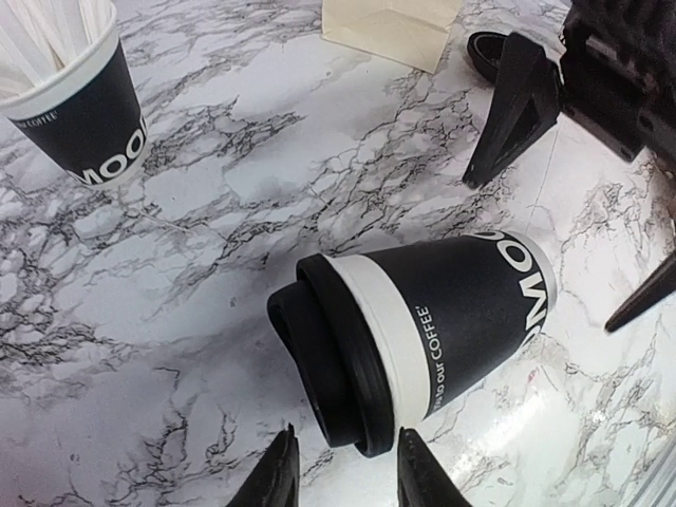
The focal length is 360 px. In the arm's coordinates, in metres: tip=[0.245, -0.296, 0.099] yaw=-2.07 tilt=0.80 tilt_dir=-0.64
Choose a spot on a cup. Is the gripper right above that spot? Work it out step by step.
Cup: pixel (82, 116)
Where the gripper would land: (339, 436)
Gap right in the image ≈ -0.136 m
Gap up in the image ≈ 0.141 m
Image right, in the arm's axes = (cos(yaw), sin(yaw)) = (cos(-2.07), sin(-2.07)) = (-0.479, -0.878)
Image up, in the arm's axes = (-sin(yaw), cos(yaw)) = (0.878, -0.479)
Move = gap right × image right + gap up × image up = -0.136 × (-0.479, -0.878) + 0.141 × (0.878, -0.479) = (0.189, 0.052) m
New position = tip + move = (0.245, -0.296) + (0.189, 0.052) = (0.434, -0.244) m
Length of the move = √(0.189² + 0.052²) = 0.196 m
Lined up (within 0.02 m)? 0.196 ≥ 0.02, so no
